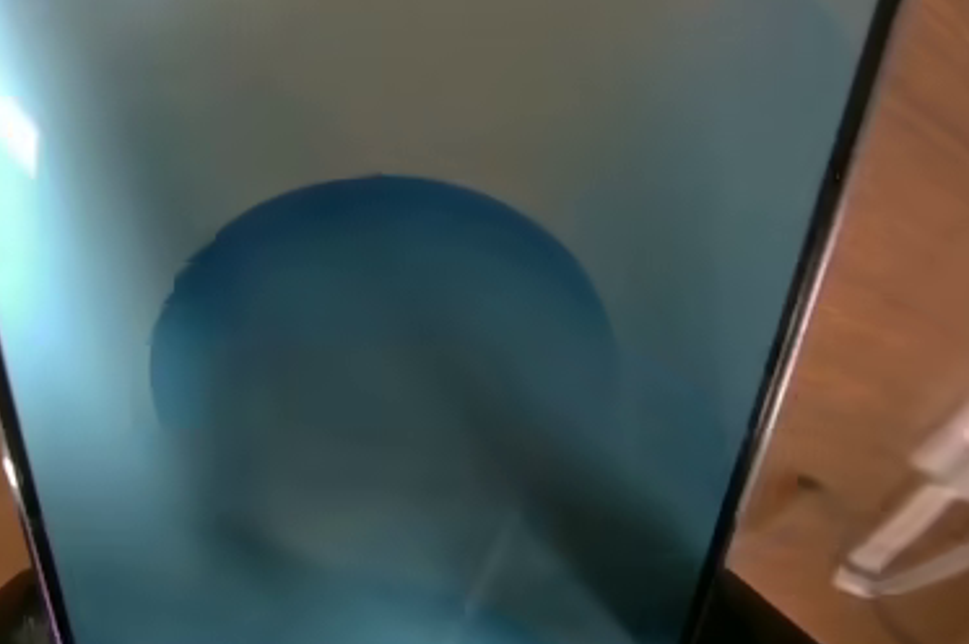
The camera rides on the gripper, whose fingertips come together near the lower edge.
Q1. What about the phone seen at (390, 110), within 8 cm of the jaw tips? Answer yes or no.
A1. Yes.

